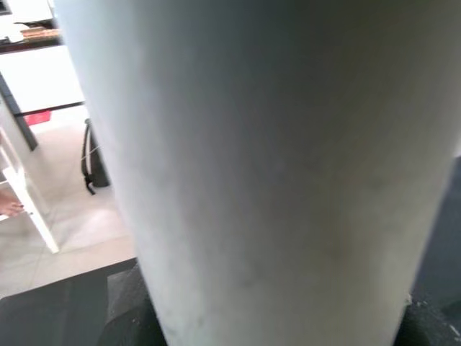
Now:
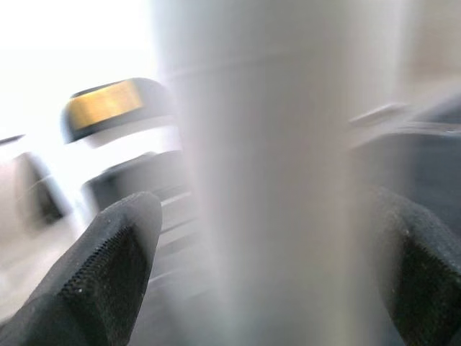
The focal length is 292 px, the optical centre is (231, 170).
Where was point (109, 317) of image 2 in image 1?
on the gripper
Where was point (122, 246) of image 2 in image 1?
on the gripper
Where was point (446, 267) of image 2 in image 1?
on the gripper
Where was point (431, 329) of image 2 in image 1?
on the gripper
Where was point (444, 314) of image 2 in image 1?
on the gripper
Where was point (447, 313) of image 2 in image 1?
on the gripper
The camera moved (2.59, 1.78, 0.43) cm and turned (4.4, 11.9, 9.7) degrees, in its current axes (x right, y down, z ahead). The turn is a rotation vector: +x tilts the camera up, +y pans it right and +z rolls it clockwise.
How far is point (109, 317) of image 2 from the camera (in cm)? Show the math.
In image 1: it moves with the camera, so can't triangulate
Estimated depth ≈ 6.6 cm
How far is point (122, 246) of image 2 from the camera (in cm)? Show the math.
In image 1: it moves with the camera, so can't triangulate
Estimated depth ≈ 7.0 cm
